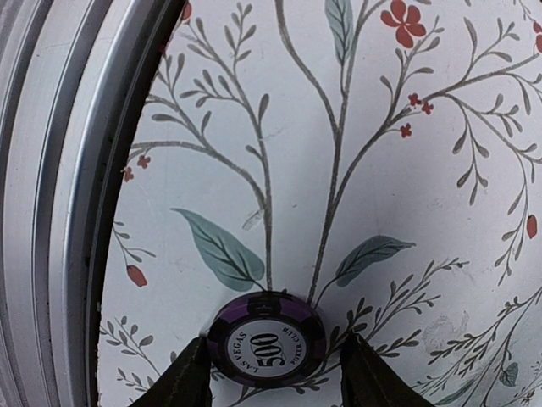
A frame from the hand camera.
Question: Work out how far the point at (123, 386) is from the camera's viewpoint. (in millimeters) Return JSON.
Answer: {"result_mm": 100}

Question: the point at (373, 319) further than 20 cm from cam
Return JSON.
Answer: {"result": false}

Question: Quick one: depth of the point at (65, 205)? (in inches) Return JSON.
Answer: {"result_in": 3.3}

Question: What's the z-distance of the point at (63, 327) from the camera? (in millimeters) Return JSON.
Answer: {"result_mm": 93}

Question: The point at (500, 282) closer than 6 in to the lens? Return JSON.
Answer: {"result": true}

